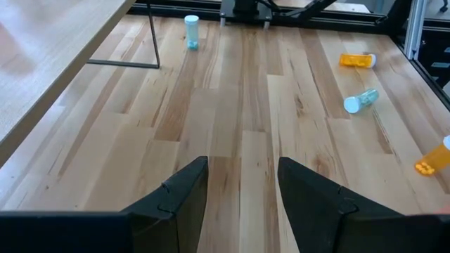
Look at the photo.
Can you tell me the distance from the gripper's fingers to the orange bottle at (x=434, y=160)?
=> 12.7 in
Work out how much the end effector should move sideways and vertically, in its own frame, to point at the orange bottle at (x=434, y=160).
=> right by 10.3 in; down by 3.3 in
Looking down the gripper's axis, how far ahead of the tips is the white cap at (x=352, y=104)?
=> 10.4 in
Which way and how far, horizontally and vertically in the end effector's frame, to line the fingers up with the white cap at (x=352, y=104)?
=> right by 7.7 in; down by 1.3 in
